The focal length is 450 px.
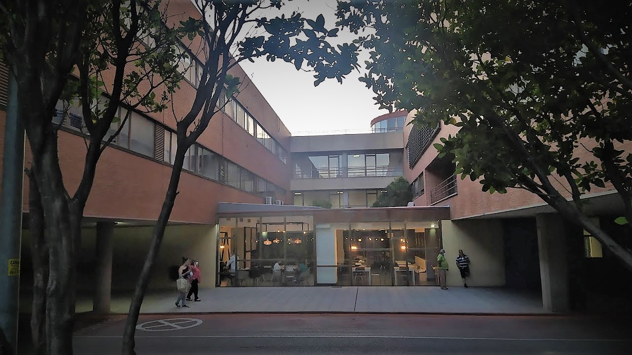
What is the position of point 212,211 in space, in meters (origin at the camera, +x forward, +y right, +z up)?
(21.70, -4.98, -1.65)

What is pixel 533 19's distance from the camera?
5.25m

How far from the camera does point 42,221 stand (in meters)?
3.87

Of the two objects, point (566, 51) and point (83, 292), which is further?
point (83, 292)

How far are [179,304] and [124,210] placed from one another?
4198 millimetres

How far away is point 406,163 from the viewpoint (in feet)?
125

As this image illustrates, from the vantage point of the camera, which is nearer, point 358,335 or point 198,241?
point 358,335

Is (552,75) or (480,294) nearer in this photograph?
(552,75)

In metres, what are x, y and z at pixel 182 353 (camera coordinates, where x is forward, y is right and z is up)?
(9.53, -2.80, -3.71)

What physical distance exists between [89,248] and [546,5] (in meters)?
23.2

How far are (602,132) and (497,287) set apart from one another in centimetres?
1686

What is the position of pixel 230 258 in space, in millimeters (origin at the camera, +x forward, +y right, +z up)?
(22188, -4200, -3982)

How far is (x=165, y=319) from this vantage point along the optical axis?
13820 mm

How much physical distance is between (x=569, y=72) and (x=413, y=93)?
1.73m

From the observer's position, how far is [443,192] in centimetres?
2294

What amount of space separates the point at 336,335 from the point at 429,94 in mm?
7313

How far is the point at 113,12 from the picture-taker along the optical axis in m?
4.04

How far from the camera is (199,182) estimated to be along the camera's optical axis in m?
20.2

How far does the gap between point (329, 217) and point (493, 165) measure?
1691 centimetres

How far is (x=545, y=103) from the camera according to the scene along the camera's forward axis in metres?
5.57

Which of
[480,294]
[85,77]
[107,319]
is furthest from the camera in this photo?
[480,294]

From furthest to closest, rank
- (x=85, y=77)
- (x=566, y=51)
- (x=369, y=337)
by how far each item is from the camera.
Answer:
1. (x=369, y=337)
2. (x=566, y=51)
3. (x=85, y=77)

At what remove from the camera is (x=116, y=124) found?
46.9ft
